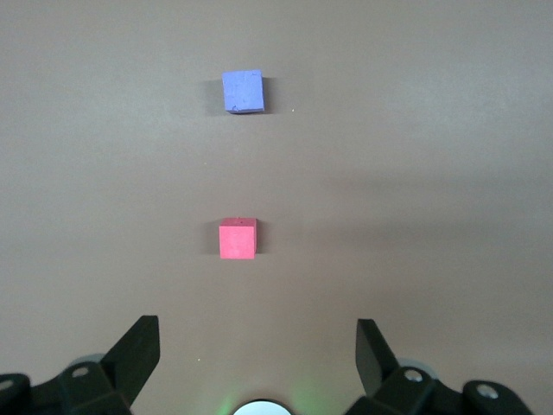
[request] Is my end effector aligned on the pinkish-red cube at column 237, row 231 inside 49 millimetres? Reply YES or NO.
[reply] NO
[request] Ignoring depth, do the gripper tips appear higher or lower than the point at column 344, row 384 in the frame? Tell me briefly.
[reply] The gripper tips are higher in the frame.
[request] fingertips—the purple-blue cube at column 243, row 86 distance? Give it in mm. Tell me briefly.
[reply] Roughly 447 millimetres.
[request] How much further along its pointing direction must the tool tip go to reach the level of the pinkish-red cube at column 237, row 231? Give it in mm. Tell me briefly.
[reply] 411 millimetres in the pointing direction.
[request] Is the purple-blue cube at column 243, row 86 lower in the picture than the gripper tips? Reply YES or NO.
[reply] NO.
